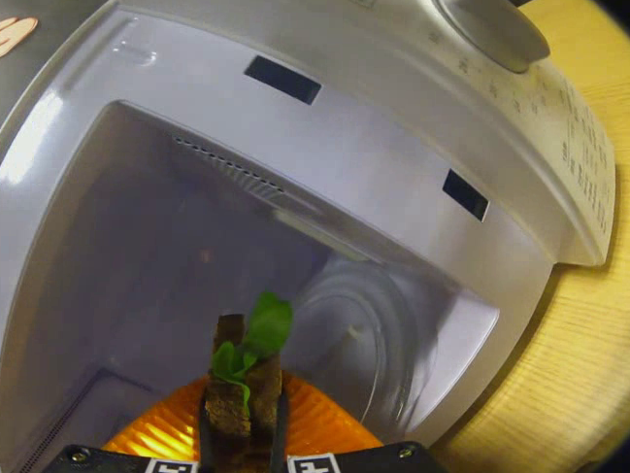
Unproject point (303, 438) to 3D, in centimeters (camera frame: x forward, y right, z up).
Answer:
(8.2, 0.0, -7.3)

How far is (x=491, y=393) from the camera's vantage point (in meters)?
0.126

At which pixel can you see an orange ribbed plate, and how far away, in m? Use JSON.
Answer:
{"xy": [326, 423], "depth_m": 0.090}

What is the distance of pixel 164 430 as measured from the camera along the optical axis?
0.077 metres

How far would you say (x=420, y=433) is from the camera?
0.392ft

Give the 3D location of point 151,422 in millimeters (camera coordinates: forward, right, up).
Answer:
(79, -51, -73)

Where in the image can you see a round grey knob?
(490, 21)

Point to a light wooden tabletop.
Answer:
(622, 325)

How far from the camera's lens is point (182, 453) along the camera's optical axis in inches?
2.70

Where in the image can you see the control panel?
(485,82)

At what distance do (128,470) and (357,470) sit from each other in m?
0.059

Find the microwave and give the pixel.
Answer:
(234, 209)

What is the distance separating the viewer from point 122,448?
6.3 centimetres

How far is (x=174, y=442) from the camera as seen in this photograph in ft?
0.238

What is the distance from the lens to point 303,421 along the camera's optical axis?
91 mm

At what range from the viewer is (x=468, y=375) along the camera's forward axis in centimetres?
11.9

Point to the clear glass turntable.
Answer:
[369,335]
